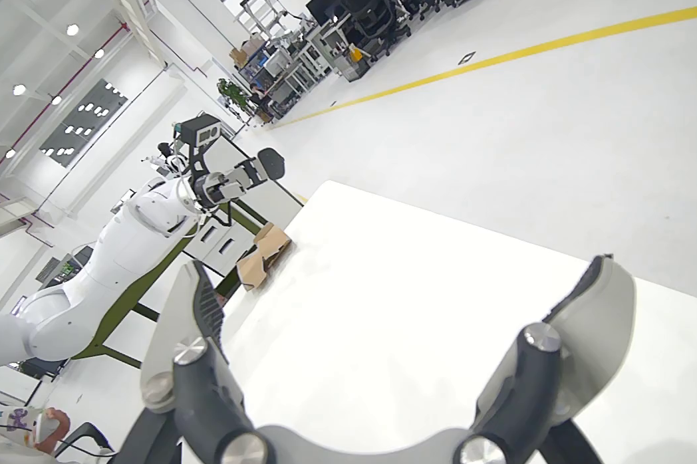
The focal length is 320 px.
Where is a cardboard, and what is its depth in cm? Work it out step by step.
Pixel: (267, 246)
Opposite edges: (242, 284), (280, 228)
Size in the image = √((280 − 242)² + (284 − 228)²) = 68 px
Physical size ≈ 15.3 cm
Depth = focal length × physical size / size in the image = 320 × 15.3 / 68 = 72.0 cm
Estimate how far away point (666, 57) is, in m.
1.134
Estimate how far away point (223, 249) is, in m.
1.669
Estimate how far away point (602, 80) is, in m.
1.299
